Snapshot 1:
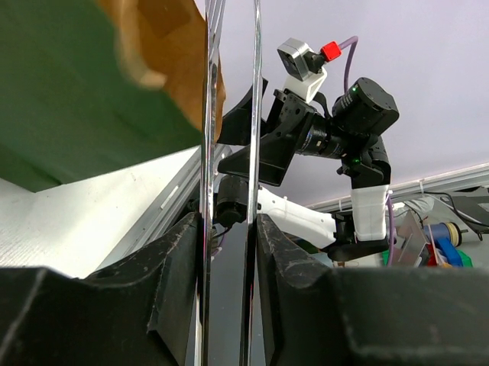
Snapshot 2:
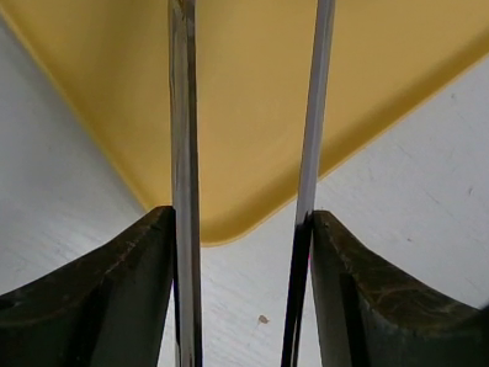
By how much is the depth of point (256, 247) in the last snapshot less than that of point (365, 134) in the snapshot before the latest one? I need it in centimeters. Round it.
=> 15 cm
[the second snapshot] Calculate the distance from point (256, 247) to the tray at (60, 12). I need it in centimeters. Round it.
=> 15 cm
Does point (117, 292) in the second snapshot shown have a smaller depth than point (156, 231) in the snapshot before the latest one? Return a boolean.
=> true
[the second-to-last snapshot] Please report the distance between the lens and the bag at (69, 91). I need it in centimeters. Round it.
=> 23 cm
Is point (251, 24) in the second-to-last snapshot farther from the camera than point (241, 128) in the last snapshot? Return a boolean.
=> true
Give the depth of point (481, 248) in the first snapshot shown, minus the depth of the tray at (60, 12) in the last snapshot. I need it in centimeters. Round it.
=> 225 cm
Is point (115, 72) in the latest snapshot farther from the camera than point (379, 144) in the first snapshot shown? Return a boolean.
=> false
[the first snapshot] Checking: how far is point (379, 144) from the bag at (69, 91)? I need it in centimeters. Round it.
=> 40 cm
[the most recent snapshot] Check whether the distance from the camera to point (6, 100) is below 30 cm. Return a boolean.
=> true
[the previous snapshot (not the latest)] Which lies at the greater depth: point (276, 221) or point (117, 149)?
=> point (276, 221)
